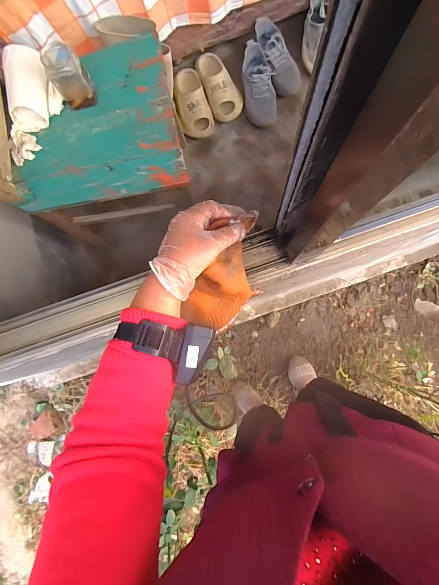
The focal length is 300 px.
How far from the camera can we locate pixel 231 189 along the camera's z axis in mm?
1086

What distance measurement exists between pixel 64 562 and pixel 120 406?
0.366 feet

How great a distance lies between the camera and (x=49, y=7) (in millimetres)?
843

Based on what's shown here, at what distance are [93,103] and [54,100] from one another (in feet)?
0.29

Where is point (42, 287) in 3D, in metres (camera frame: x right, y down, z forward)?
(-0.522, -0.015, 0.872)

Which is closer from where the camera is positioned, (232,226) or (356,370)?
(232,226)

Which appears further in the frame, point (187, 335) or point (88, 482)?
point (187, 335)

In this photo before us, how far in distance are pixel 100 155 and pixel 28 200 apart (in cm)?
19.7

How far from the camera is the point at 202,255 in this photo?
345 mm

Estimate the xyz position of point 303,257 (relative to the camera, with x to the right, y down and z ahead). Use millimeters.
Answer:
(133, -55, 465)

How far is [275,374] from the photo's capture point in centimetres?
119.2

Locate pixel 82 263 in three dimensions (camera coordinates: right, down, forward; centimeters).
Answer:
(-51.3, -11.0, 111.0)

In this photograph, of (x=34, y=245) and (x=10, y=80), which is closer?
(x=10, y=80)

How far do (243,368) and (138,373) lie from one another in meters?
0.95

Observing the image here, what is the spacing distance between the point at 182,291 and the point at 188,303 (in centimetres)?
11.0

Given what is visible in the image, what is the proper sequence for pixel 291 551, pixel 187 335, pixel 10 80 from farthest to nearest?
pixel 10 80 → pixel 187 335 → pixel 291 551

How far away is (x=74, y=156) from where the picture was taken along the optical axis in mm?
714

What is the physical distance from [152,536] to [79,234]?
871 mm

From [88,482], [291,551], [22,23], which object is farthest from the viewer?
[22,23]

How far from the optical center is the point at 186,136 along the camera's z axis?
3.738 feet

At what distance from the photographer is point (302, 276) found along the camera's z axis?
23.77 inches

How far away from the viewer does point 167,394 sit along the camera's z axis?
0.33m

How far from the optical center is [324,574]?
17.9cm
